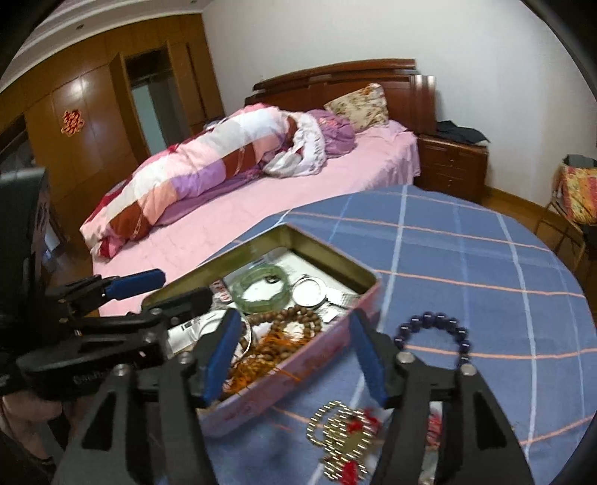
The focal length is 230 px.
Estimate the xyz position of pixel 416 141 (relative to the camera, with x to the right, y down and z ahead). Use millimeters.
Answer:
(860, -781, 1257)

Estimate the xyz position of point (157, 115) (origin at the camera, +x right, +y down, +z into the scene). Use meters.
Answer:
(-2.039, -2.133, 2.562)

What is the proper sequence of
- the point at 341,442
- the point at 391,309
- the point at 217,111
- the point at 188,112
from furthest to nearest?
the point at 217,111
the point at 188,112
the point at 391,309
the point at 341,442

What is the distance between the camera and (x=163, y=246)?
69.0 cm

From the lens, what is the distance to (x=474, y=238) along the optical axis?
0.25 metres

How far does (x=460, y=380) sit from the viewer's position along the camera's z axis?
55mm

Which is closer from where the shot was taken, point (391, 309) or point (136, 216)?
point (391, 309)

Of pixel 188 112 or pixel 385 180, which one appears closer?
pixel 385 180

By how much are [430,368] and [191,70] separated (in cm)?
337.7

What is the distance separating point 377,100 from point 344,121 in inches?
20.82

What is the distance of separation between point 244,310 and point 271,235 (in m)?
0.10

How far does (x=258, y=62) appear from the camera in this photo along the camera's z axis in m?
1.91

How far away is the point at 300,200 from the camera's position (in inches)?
29.44

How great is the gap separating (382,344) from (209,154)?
3.062ft

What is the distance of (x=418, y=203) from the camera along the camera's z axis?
32.7 centimetres

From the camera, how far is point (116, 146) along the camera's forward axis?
1.79 metres

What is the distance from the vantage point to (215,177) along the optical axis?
855mm
